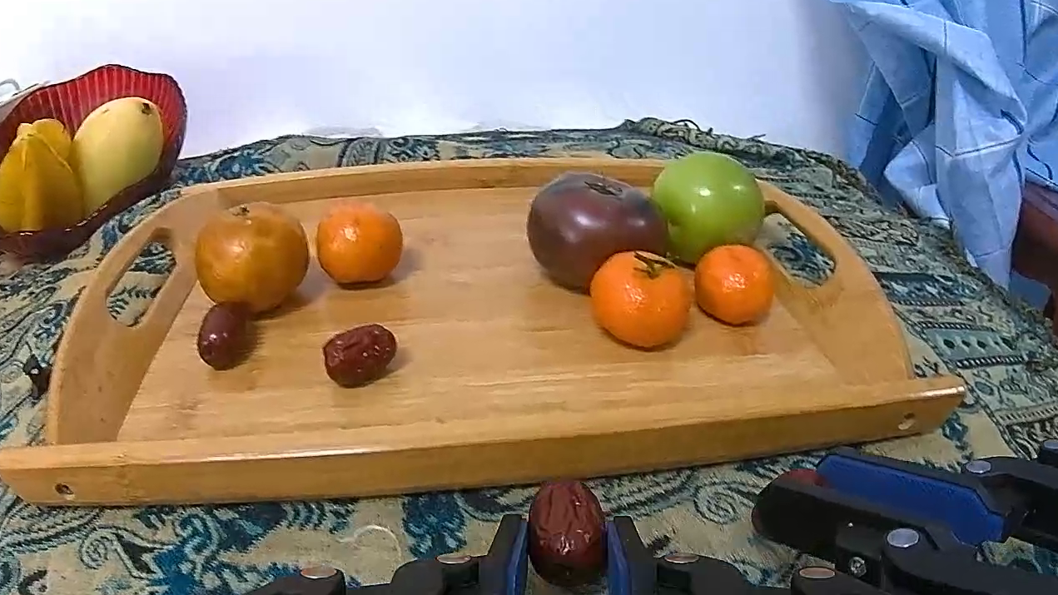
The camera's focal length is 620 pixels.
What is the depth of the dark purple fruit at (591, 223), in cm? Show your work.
True size ≈ 5.9 cm
Edge pixels: (531, 251), (648, 198)
Size in pixels = √((648 - 531)² + (251 - 198)²) = 128 px
Depth = focal length × true size / size in pixels = 620 × 5.9 / 128 = 28.6 cm
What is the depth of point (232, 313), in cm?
22.8
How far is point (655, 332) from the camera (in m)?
0.24
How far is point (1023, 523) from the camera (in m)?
0.13
